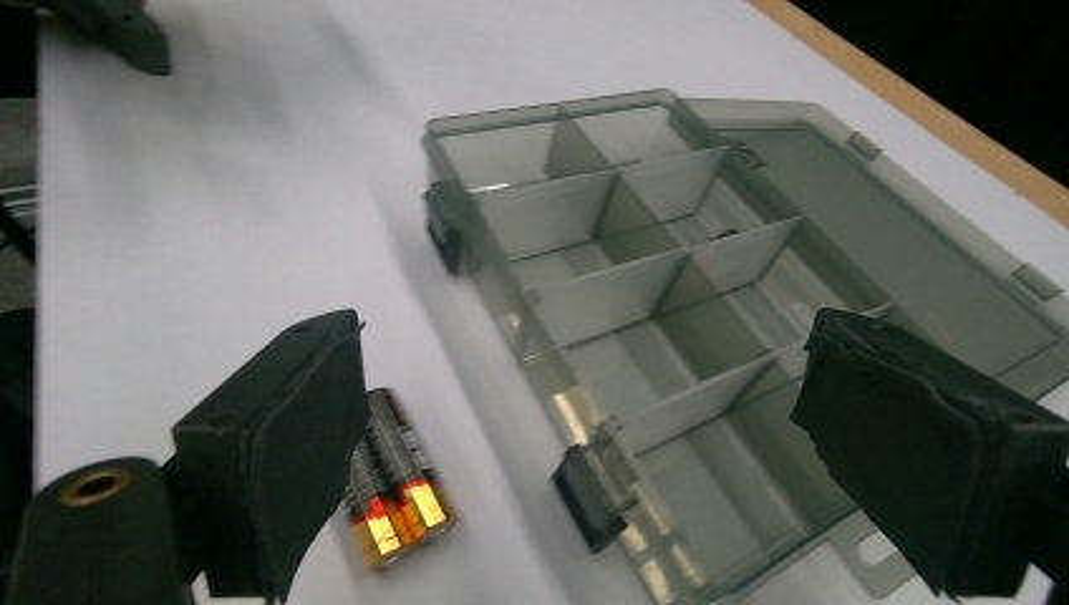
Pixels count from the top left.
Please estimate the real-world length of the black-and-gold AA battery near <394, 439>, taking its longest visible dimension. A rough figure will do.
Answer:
~49 mm.
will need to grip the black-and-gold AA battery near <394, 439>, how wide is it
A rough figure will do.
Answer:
~13 mm.
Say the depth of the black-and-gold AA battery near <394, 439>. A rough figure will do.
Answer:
~169 mm.
